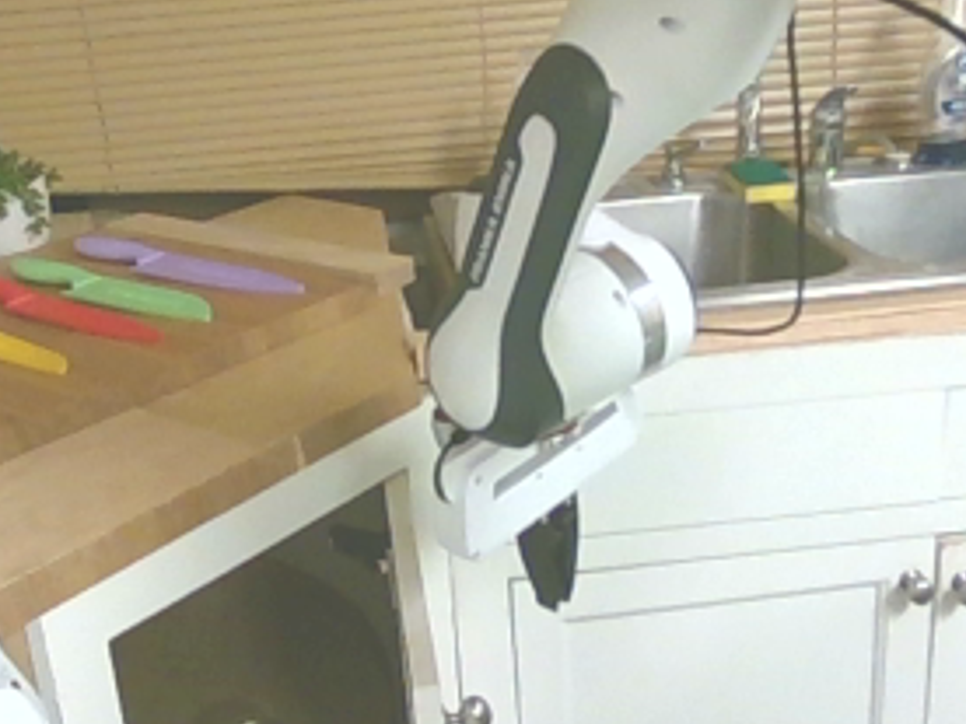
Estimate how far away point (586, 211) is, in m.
0.74
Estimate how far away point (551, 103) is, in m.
0.71
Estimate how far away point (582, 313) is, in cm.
82.2
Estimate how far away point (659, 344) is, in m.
0.85
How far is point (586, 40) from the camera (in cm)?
70.8
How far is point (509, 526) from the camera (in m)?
0.98
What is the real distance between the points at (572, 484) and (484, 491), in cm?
9.6
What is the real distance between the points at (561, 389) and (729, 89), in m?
0.20
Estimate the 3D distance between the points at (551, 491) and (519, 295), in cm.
27.5
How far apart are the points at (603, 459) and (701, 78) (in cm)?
40.4
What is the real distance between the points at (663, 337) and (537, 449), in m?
0.17
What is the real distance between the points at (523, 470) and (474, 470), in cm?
5.4
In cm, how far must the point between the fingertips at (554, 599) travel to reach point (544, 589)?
2.2
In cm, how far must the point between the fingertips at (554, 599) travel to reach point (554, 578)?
3.3
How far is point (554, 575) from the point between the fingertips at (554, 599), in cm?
3.6
